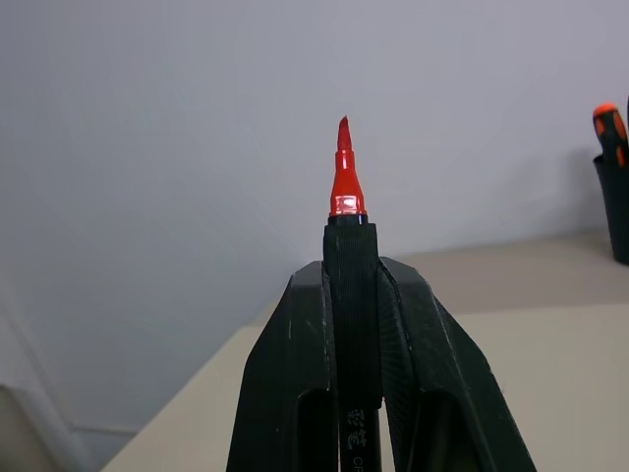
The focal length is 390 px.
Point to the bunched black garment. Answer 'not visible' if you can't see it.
not visible
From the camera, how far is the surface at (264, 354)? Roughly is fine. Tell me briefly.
The camera is 65mm from the surface at (264, 354).
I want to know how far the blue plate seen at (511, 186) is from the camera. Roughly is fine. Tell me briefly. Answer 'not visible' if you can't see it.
not visible
